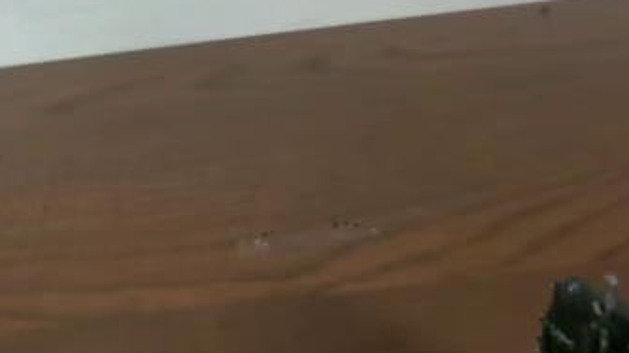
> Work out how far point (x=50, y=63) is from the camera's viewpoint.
Around 22.7 inches
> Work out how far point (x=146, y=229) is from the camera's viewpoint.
Around 14.7 inches
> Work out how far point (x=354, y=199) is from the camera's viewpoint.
Around 15.6 inches
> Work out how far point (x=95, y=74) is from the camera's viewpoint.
Around 21.9 inches
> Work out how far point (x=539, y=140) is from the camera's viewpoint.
Around 17.4 inches
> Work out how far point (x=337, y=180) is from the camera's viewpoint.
Around 16.2 inches
